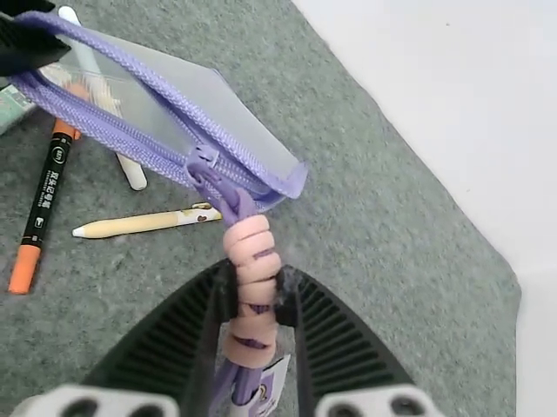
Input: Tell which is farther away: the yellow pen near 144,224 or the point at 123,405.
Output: the yellow pen near 144,224
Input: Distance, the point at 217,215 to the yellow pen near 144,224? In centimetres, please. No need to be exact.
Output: 6 cm
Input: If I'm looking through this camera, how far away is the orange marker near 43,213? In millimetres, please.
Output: 225 mm
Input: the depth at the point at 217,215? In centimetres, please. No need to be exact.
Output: 31 cm
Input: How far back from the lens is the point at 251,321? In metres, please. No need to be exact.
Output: 0.12 m
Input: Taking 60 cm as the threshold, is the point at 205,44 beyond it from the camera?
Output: nope
